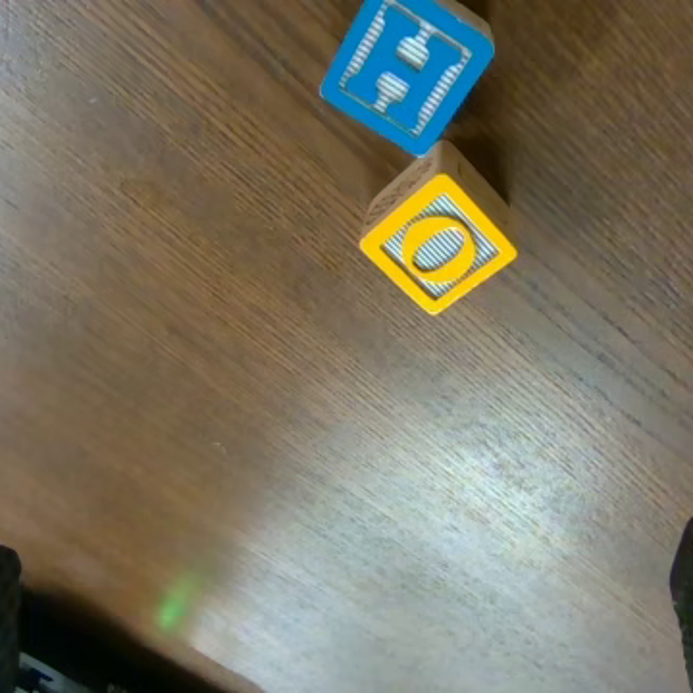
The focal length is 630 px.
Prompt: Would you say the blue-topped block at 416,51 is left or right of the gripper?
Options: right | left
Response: right

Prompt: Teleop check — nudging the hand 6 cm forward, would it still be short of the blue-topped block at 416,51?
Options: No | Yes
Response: Yes

